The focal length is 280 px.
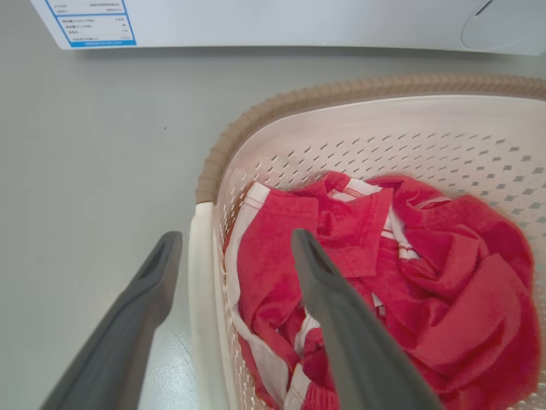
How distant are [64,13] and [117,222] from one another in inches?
8.07

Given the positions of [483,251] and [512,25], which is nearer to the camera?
[483,251]

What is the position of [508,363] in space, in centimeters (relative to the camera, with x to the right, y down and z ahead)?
(17.1, 11.4, 20.5)

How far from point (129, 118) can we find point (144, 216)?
0.362 ft

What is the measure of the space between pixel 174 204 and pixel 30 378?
18.6 centimetres

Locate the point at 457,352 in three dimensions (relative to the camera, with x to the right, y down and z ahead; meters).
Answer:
(0.134, 0.108, 0.207)

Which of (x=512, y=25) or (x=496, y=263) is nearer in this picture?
(x=496, y=263)

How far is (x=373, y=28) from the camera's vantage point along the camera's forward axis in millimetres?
318

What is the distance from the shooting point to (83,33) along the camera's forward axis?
0.867 ft

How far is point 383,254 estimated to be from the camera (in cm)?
24.8

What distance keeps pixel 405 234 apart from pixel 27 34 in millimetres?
453

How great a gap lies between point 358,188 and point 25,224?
302 mm

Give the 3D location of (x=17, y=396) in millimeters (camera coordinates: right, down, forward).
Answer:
(-201, 152, 183)

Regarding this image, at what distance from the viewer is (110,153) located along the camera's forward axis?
0.264 meters

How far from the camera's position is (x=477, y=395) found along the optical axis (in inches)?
7.82

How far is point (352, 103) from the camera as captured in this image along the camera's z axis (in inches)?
7.69

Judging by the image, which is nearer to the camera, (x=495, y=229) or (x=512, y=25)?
(x=495, y=229)

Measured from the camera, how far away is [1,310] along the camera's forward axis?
198 mm

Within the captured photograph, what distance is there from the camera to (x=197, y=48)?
0.319 meters

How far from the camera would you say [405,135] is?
0.237 meters

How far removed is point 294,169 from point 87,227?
0.195 metres
